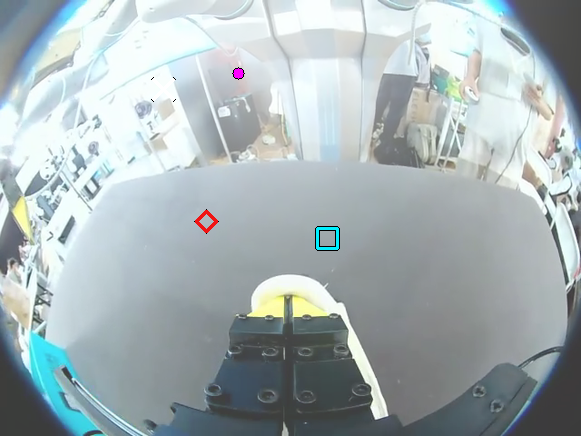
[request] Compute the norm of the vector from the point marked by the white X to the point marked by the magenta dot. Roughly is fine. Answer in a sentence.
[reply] Between the point marked by the white X and the point marked by the magenta dot, the distance is 140 centimeters.
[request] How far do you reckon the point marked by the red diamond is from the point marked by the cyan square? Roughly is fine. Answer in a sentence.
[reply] The Euclidean distance from the point marked by the red diamond to the point marked by the cyan square measures 21 centimeters.
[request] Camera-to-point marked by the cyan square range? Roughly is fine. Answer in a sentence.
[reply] The z-distance from the camera to the point marked by the cyan square is 26 centimeters.
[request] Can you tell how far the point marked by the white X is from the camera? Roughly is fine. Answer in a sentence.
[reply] The point marked by the white X has a depth from the camera of 190 centimeters.
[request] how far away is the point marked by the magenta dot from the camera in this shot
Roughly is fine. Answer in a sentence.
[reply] In this image, the depth of the point marked by the magenta dot is roughly 161 centimeters.
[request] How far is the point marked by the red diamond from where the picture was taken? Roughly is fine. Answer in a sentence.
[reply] The estimated depth of the point marked by the red diamond from the camera is 32 centimeters.
